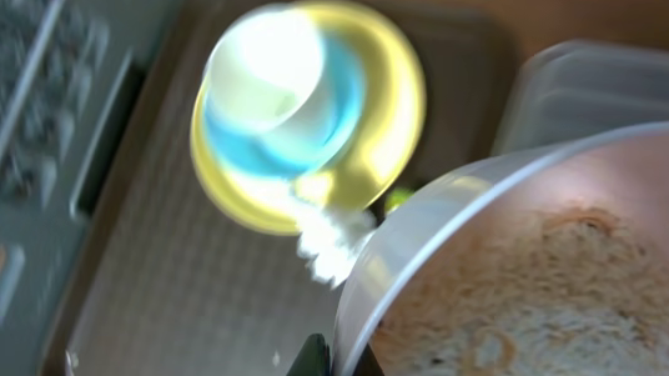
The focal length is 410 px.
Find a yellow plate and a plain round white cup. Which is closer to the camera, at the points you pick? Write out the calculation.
Yellow plate: pixel (347, 185), depth: about 30.8 cm
Plain round white cup: pixel (268, 94), depth: about 25.5 cm
Depths: 25.5 < 30.8
Answer: plain round white cup
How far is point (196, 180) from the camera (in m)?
0.349
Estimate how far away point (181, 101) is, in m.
0.366
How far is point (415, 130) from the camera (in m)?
0.293
